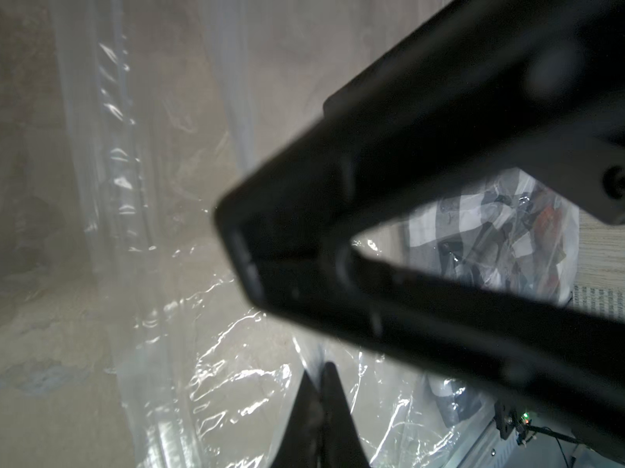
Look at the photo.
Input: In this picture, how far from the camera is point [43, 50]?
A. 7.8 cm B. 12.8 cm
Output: B. 12.8 cm
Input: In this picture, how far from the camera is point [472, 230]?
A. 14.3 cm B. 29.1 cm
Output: B. 29.1 cm
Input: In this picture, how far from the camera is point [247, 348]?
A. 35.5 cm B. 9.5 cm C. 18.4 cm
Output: C. 18.4 cm
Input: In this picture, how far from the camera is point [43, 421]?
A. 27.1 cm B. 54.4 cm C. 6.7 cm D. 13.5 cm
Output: D. 13.5 cm
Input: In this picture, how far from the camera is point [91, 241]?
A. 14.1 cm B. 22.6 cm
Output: A. 14.1 cm
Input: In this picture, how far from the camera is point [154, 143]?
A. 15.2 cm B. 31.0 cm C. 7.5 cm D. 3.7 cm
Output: A. 15.2 cm
